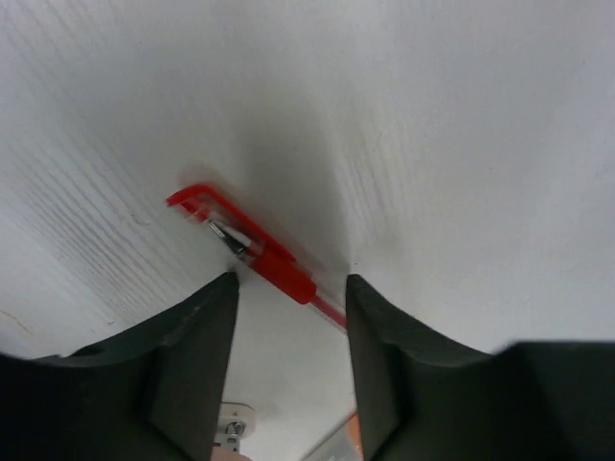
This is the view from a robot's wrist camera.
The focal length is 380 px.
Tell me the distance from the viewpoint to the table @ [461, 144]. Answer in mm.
122 mm
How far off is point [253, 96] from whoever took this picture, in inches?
4.1 in
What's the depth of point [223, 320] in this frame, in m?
0.124 m
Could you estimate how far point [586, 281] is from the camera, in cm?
17.2 cm
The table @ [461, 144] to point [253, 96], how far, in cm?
6.8 cm
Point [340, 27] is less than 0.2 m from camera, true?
yes
